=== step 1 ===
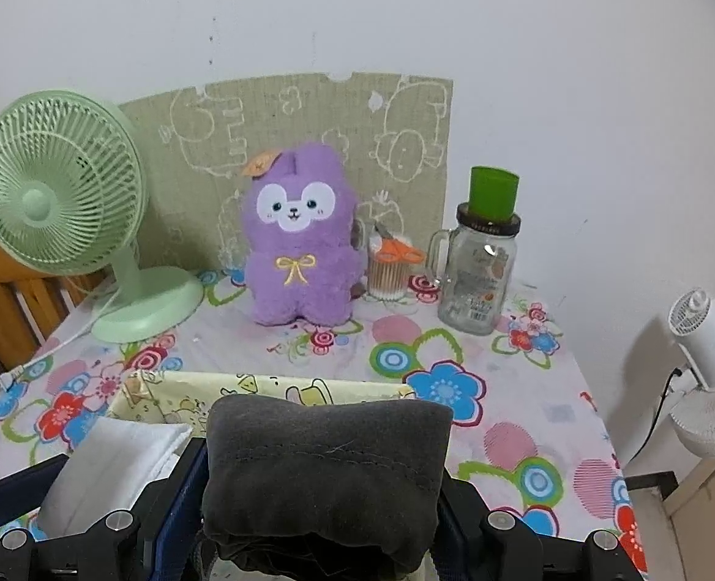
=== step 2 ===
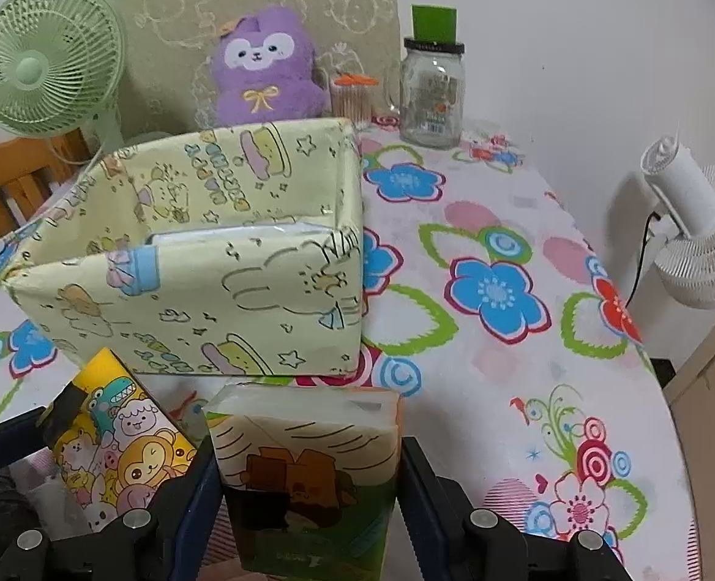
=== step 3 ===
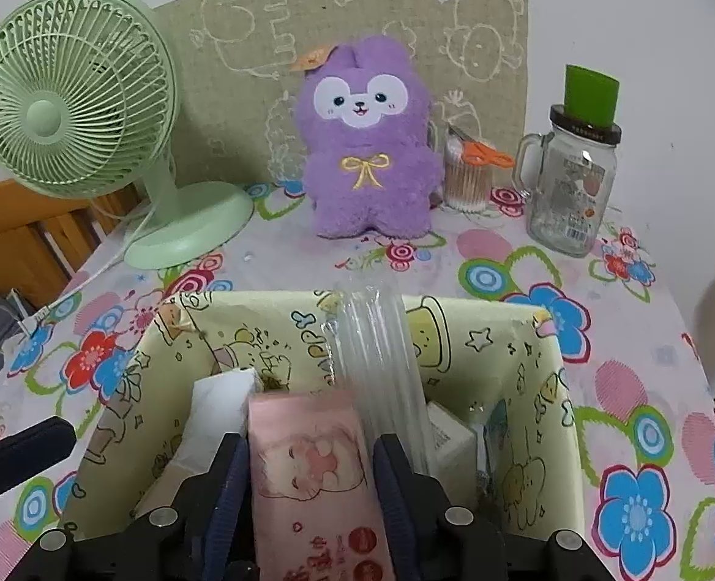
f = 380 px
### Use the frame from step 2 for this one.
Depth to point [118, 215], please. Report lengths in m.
0.252 m

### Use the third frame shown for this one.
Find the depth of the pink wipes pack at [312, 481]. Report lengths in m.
0.105 m

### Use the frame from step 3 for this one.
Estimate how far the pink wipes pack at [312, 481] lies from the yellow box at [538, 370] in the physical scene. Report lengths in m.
0.108 m

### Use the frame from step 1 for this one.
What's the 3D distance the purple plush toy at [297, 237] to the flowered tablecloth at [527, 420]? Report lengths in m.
0.304 m

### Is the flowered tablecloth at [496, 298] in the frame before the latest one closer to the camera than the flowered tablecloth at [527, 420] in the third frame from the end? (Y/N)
Y

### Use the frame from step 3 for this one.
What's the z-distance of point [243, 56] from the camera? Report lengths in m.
0.379 m

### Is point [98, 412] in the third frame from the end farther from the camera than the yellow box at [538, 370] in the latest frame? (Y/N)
Y

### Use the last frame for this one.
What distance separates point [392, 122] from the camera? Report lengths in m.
0.328 m

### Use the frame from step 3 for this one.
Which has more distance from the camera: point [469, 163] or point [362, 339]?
point [469, 163]

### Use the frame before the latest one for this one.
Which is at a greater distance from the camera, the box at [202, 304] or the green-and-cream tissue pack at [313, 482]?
the box

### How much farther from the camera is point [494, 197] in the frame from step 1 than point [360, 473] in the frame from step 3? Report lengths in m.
0.253 m

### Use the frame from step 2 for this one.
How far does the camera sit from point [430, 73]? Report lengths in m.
0.384 m

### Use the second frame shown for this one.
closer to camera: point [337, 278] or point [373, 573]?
point [373, 573]

